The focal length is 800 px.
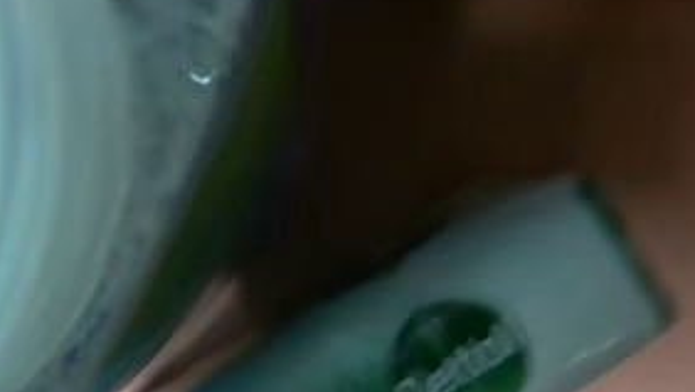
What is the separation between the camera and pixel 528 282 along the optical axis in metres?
0.097

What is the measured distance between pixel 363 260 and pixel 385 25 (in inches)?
1.70

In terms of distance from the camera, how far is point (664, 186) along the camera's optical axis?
0.154m

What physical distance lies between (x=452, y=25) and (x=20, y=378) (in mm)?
111

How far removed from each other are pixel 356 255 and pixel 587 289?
2.42 inches

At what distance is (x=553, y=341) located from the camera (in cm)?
9.6

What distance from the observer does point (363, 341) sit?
9.7cm

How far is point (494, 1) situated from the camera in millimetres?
153

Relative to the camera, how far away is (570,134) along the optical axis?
0.505 ft

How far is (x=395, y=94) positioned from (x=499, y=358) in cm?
6.9

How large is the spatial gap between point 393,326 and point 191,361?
68 millimetres

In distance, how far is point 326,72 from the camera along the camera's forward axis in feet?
0.498

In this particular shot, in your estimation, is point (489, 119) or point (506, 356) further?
point (489, 119)

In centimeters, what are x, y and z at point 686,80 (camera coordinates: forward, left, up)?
(15.5, -6.0, 2.0)

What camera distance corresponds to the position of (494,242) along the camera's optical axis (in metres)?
0.100

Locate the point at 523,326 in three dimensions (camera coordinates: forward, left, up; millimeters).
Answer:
(96, -20, -16)

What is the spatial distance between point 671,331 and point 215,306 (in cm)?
8.5

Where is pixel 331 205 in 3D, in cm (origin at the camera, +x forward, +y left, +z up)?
(15.2, 0.3, -0.2)

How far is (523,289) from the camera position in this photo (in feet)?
0.319
